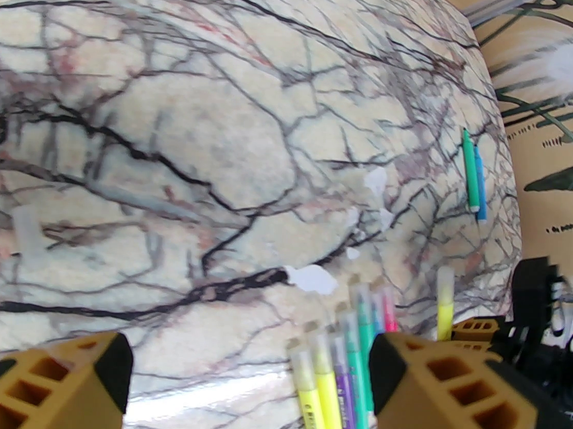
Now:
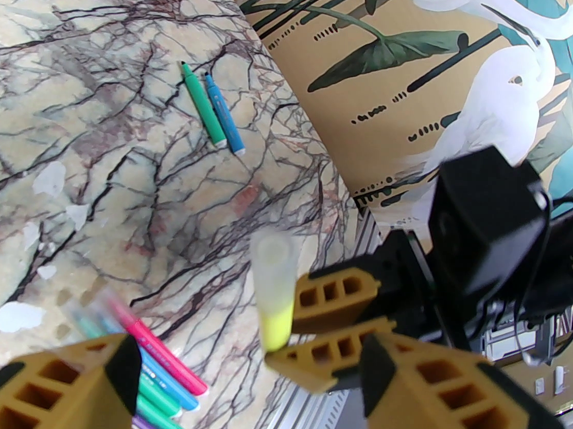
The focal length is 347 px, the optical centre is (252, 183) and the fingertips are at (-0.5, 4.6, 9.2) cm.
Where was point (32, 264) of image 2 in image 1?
[344, 242]
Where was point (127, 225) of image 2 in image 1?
[410, 243]
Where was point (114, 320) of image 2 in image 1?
[382, 314]
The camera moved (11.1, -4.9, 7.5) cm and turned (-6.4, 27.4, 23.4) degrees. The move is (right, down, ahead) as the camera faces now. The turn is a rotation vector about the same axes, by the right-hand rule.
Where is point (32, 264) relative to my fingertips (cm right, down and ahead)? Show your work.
Match in image 1: (344, 242)
Lens distortion: too large to triangulate
Depth ≈ 20.6 cm
Right of the camera ≈ -16.0 cm
Down from the camera ≈ 6.0 cm
Offset = (right, down, depth) - fingertips = (-16.0, 6.0, 20.6) - (-0.5, 4.6, 9.2) = (-15.5, 1.4, 11.4) cm
Between the fingers? no
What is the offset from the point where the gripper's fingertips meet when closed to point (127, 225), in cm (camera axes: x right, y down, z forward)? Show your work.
Match in image 1: (410, 243)
Lens distortion: too large to triangulate
Depth ≈ 28.5 cm
Right of the camera ≈ -10.9 cm
Down from the camera ≈ 3.7 cm
Offset = (right, down, depth) - fingertips = (-10.9, 3.7, 28.5) - (-0.5, 4.6, 9.2) = (-10.4, -0.9, 19.3) cm
Between the fingers? no
